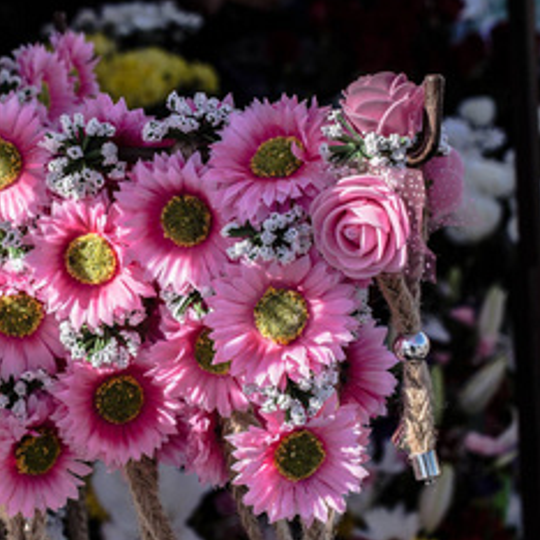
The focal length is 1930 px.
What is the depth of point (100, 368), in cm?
74.5
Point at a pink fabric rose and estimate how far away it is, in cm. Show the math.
Position in the image: (361, 227)
Edge pixels: (338, 183), (388, 271)
Size in the image = √((388 - 338)² + (271 - 183)²) = 101 px
Actual size ≈ 3.6 cm
Distance = focal length × actual size / size in the image = 1930 × 3.6 / 101 = 68.8 cm
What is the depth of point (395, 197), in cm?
67.6
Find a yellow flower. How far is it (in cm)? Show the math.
Position in the image: (151, 75)
Edge pixels: (95, 72), (215, 77)
Size in the image = √((215 - 95)² + (77 - 72)²) = 120 px
Actual size ≈ 8.3 cm
Distance = focal length × actual size / size in the image = 1930 × 8.3 / 120 = 133.5 cm
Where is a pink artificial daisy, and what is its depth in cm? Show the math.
Position in the image: (280, 319)
Edge pixels: (211, 335), (356, 305)
Size in the image = √((356 - 211)² + (335 - 305)²) = 148 px
Actual size ≈ 5.4 cm
Distance = focal length × actual size / size in the image = 1930 × 5.4 / 148 = 70.4 cm
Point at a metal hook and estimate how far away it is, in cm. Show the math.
Position in the image: (430, 121)
Edge pixels: (418, 165), (437, 75)
Size in the image = √((437 - 418)² + (165 - 75)²) = 92 px
Actual size ≈ 3.2 cm
Distance = focal length × actual size / size in the image = 1930 × 3.2 / 92 = 67.1 cm
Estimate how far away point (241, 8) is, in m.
1.529
